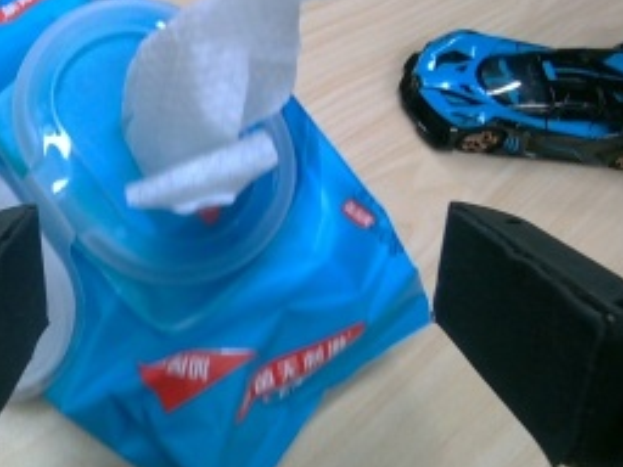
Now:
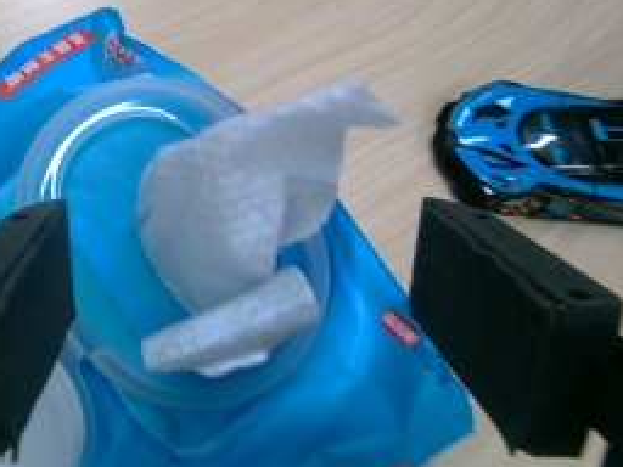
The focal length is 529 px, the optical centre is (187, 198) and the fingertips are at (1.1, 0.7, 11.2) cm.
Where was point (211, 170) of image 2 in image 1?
[184, 42]
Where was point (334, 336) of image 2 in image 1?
[301, 223]
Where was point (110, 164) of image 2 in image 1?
[98, 70]
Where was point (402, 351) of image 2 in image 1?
[360, 231]
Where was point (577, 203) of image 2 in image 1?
[530, 137]
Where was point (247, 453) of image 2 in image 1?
[223, 320]
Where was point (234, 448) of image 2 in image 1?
[214, 318]
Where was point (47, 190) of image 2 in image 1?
[40, 96]
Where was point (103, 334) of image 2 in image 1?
[92, 216]
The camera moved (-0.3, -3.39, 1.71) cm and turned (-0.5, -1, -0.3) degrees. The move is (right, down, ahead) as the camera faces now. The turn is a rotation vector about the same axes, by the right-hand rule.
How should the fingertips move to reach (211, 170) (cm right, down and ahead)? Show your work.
In image 1: (184, 42)
Lens distortion: small
Corrected for the turn = (184, 42) rotated by (0.5, 1, 0.3) degrees = (194, 37)
Disparity in y = 37 - 170 = -133 px
Pixels from centre = 37 - 198 = -161 px
Depth = (focal length * move down - pixels from centre * move ahead) / disparity = (529 * (-3.39) - (-161) * 1.71) / (-133) = (-1793.31 - (-275.31)) / (-133) = -1518 / (-133) = 11.4 cm
Right of the camera = (x - centre x) * depth / focal length = (211 - 187) * 11.4 / 529 = 0.5 cm
Down from the camera = (y - centre y) * depth / focal length = (170 - 198) * 11.4 / 529 = -0.6 cm
Offset = (right, down, depth) - fingertips = (0.5, -0.6, 11.4) - (1.1, 0.7, 11.2) = (-0.6, -1.3, 0.2) cm
Between the fingers? maybe
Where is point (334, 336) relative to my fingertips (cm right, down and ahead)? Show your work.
In image 1: (301, 223)
Lens distortion: small
Corrected for the turn = (301, 223) rotated by (0.5, 1, 0.3) degrees = (311, 219)
Disparity in y = 219 - 336 = -117 px
Pixels from centre = 219 - 198 = 21 px
Depth = (focal length * move down - pixels from centre * move ahead) / disparity = (529 * (-3.39) - 21 * 1.71) / (-117) = (-1793.31 - 35.91) / (-117) = -1829.22 / (-117) = 15.6 cm
Right of the camera = (x - centre x) * depth / focal length = (334 - 187) * 15.6 / 529 = 4.3 cm
Down from the camera = (y - centre y) * depth / focal length = (336 - 198) * 15.6 / 529 = 4.1 cm
Offset = (right, down, depth) - fingertips = (4.3, 4.1, 15.6) - (1.1, 0.7, 11.2) = (3.2, 3.4, 4.4) cm
Between the fingers? no
